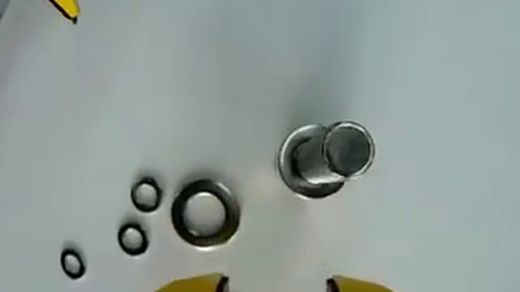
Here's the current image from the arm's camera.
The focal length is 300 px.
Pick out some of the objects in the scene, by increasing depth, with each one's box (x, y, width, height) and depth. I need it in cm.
metal cylinder: [293, 122, 81, 64]; 8.6 cm
large metal ring: [278, 125, 66, 73]; 13.6 cm
large metal ring: [171, 179, 70, 69]; 14.6 cm

